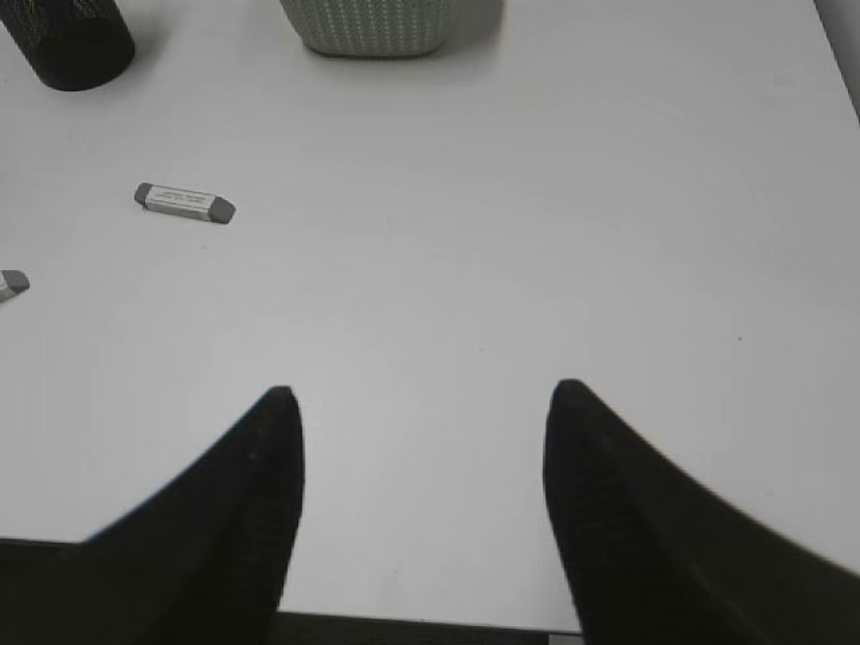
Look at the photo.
- If this photo were flipped top-to-bottom, on which side of centre would the eraser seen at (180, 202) be: left or right?
- left
- Nudging the eraser so it sits nearer the image's vertical centre line means moving it which way, left or right?
- right
